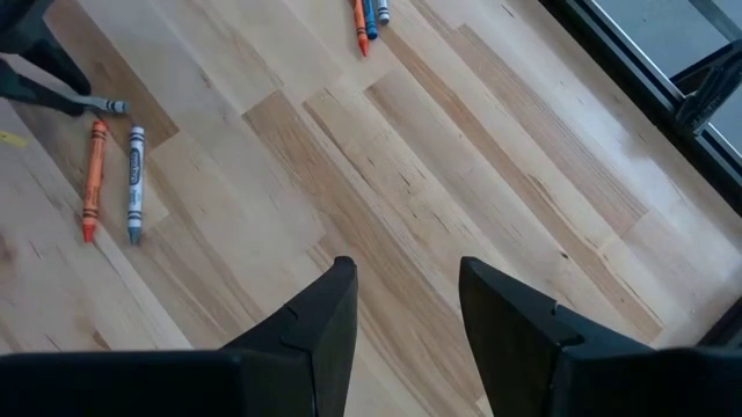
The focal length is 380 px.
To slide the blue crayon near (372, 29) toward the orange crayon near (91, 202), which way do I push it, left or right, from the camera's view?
left

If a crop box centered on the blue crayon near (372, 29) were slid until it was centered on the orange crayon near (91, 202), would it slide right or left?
left

